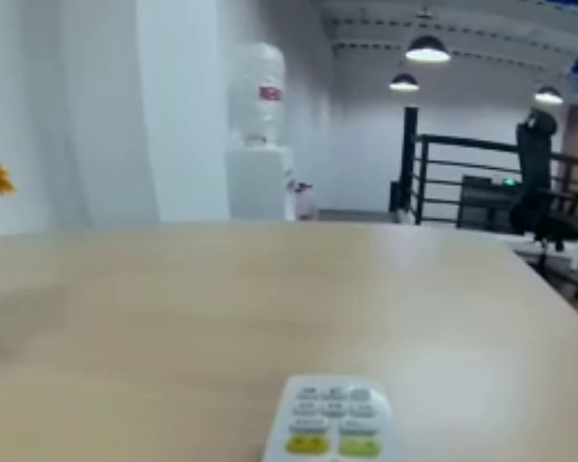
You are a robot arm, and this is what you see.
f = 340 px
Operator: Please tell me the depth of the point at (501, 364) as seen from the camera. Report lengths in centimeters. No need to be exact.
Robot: 17
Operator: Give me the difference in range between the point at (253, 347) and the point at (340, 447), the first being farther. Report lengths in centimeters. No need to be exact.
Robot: 12
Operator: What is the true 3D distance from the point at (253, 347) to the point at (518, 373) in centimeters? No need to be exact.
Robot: 17
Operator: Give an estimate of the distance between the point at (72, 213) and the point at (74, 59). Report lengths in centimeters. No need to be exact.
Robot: 39
